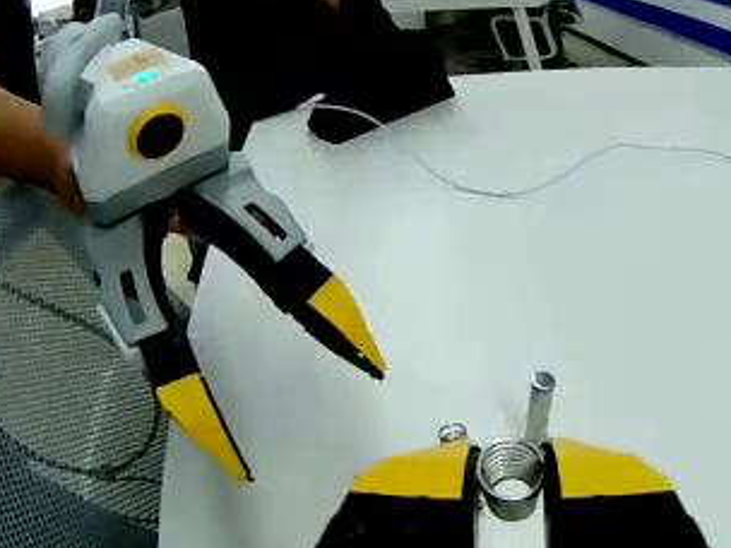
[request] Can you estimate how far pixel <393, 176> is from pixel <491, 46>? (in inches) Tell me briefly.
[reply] Straight-line distance, pixel <491, 46> to pixel <393, 176>: 85.9 in.
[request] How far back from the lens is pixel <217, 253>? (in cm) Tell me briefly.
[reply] From where the picture was taken, pixel <217, 253> is about 45.8 cm away.
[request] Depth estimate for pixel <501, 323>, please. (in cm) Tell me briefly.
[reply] The depth of pixel <501, 323> is 34.1 cm.
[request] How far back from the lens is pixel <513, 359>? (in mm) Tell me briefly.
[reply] Pixel <513, 359> is at a depth of 314 mm.
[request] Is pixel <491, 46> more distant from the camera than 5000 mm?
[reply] No.
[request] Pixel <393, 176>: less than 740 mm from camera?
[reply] Yes.
